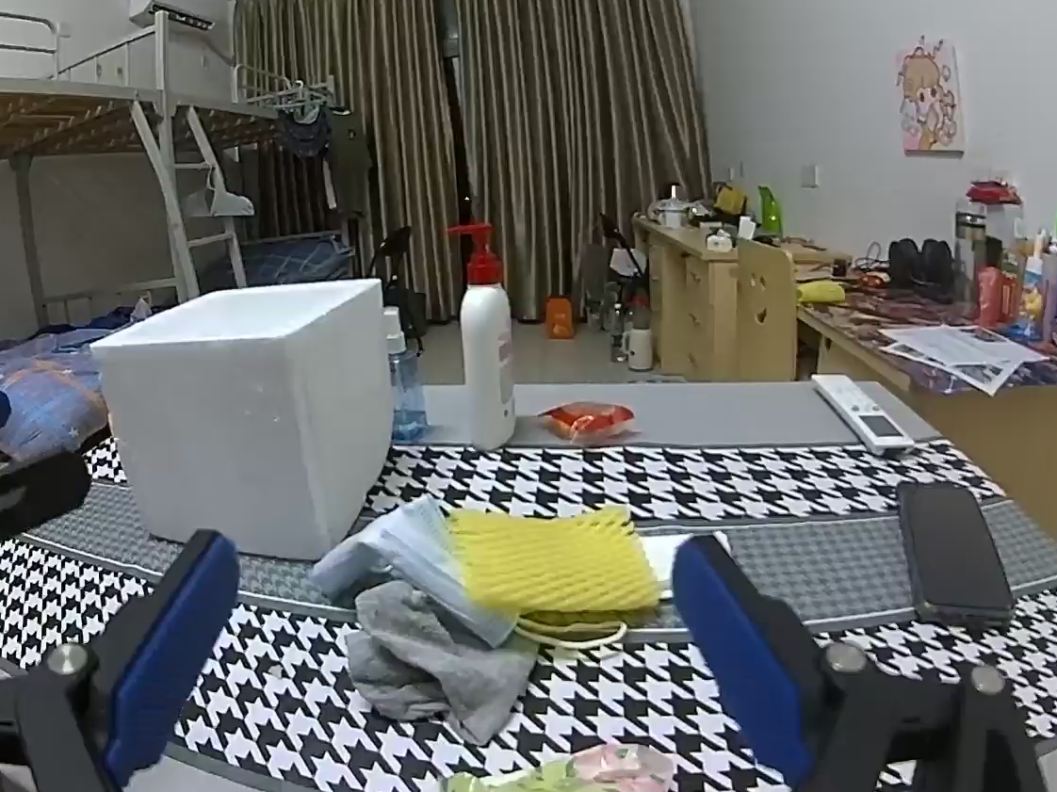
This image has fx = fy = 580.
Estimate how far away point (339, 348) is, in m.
0.39
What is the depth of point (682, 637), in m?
0.28
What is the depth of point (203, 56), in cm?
343.4
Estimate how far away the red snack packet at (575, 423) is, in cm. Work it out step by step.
Real size ≈ 8.1 cm
Edges: (544, 423), (631, 423)
Size in pixels = 631 - 544 = 87 px
Depth = focal length × real size / size in pixels = 580 × 8.1 / 87 = 54.0 cm
